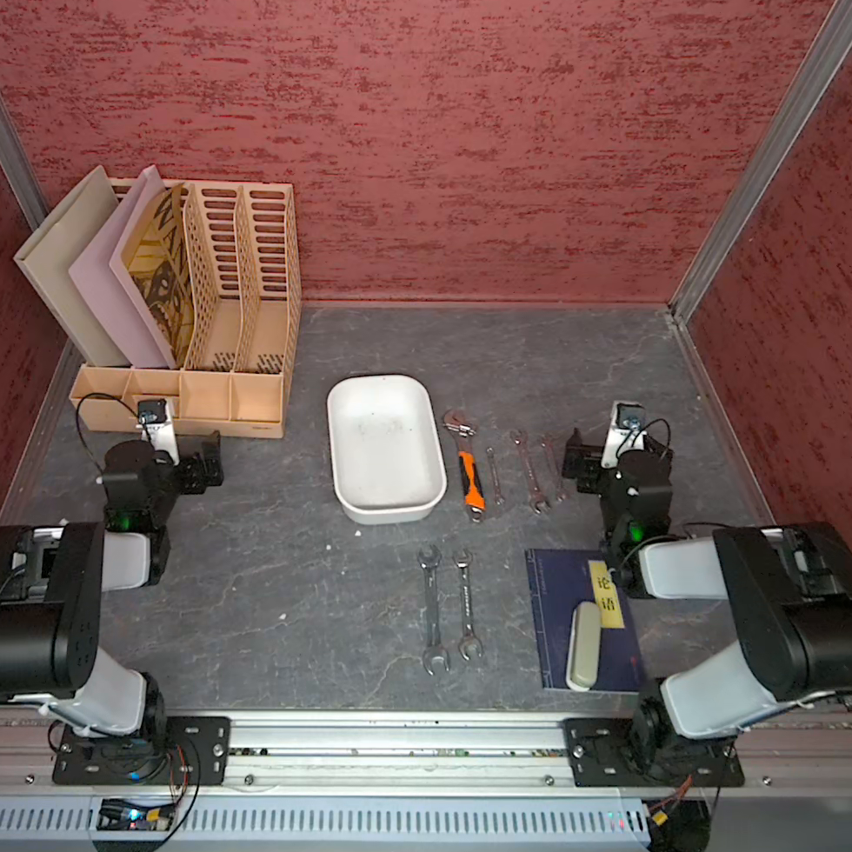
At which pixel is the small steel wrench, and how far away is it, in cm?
(517, 441), 103.8 cm
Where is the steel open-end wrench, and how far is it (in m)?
(429, 558), 0.913 m
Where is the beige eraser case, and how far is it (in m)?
(583, 670), 0.776 m
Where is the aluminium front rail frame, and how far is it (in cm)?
(321, 802), 74.0 cm
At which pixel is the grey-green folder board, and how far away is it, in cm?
(47, 261), 89.0 cm
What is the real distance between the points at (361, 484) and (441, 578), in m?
0.185
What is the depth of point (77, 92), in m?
0.938
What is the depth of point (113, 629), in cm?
85.0
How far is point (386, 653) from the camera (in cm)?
83.0
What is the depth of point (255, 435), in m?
1.026
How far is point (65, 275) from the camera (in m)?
0.872
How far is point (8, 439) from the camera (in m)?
1.025
